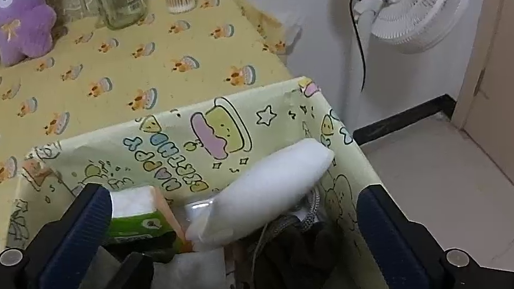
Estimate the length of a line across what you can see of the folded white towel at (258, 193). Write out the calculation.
Real size ≈ 2.8 cm
Opposite edges: (242, 173), (277, 217)
Apparent size = √((277 − 242)² + (217 − 173)²) = 56 px
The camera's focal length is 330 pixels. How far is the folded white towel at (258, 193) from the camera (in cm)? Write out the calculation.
Distance = focal length × real size / apparent size = 330 × 2.8 / 56 = 16.5 cm
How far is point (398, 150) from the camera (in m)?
1.132
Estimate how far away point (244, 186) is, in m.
0.158
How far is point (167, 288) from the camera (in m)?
0.179
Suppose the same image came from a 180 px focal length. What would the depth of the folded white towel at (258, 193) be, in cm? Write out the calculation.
Distance = focal length × real size / apparent size = 180 × 2.8 / 56 = 9.0 cm
